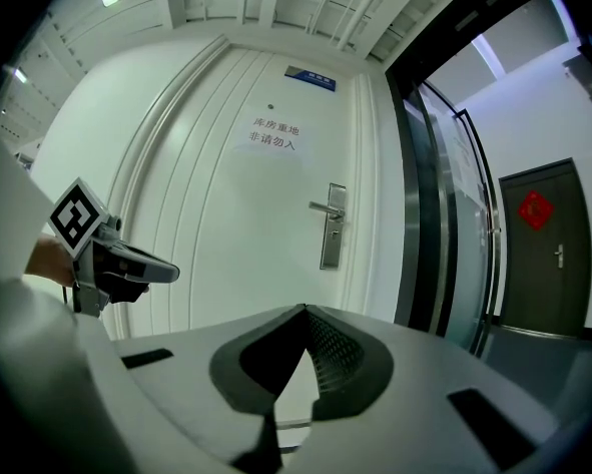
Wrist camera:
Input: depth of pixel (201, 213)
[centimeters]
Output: Maybe 46.6 centimeters.
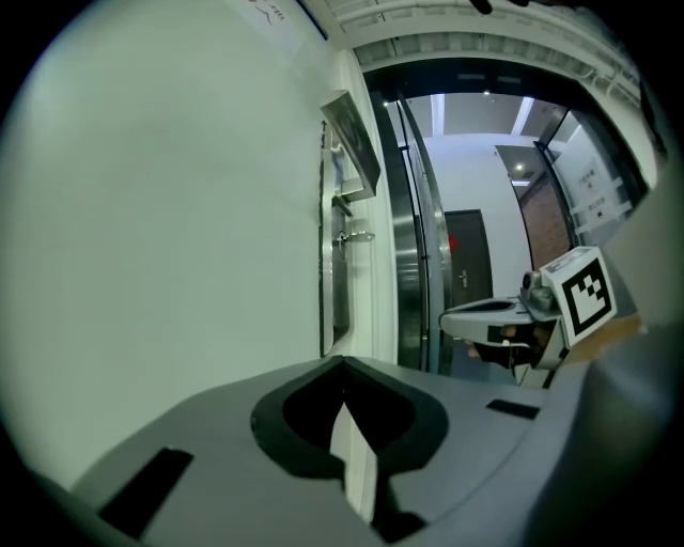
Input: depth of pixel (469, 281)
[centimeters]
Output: Maybe 247.0 centimeters.
